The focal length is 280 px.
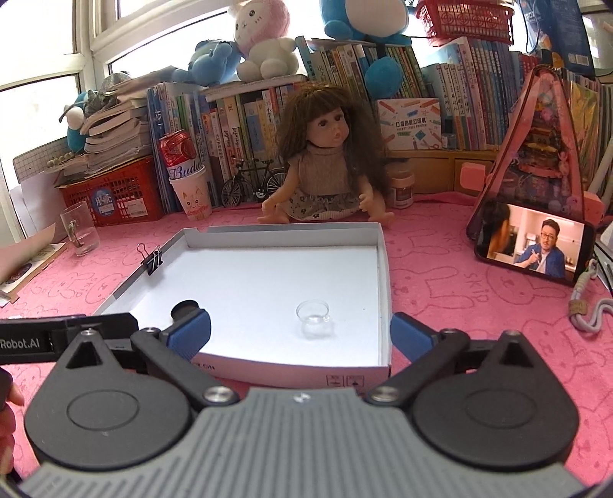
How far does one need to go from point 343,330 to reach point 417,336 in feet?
0.534

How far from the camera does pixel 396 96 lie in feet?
1.558

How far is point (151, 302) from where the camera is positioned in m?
0.319

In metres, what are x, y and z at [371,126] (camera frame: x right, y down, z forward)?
(0.114, -0.195, 0.438)

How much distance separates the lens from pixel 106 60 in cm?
65.6

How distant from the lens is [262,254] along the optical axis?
396mm

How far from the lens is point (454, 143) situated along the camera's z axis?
1.521 ft

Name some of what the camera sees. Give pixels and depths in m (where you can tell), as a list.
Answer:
- lid [184,307]
- small clear cup [314,315]
- phone [533,249]: 0.268 m
- doll [326,169]: 0.455 m
- black binder clip [152,261]: 0.356 m
- glass mug [81,228]

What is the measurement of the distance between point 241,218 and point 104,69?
2.689 ft

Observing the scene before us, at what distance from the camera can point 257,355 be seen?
0.789ft

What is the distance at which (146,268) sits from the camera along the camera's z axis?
35.0 centimetres

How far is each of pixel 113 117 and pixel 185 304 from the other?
513 mm

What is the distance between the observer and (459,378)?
2.23 inches

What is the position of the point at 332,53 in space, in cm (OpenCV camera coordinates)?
(6.1, -38.5, 48.1)

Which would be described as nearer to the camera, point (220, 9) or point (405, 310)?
point (405, 310)

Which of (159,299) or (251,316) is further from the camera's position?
(159,299)

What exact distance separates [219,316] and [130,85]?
605 mm

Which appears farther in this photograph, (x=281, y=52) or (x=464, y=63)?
(x=281, y=52)
